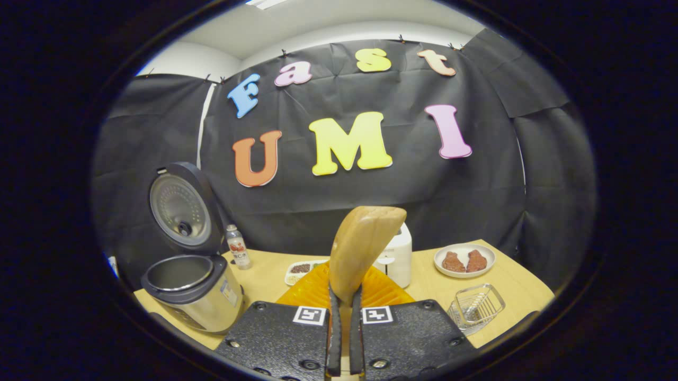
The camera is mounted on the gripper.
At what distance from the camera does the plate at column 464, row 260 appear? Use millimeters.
approximately 377 millimeters
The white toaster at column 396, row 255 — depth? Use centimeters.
approximately 33 centimeters
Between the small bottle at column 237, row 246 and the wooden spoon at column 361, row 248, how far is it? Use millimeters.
approximately 586 millimeters
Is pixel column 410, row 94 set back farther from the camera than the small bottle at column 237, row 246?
yes
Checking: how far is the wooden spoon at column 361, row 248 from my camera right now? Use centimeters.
approximately 7 centimeters
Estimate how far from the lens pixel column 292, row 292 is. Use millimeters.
approximately 81 millimeters
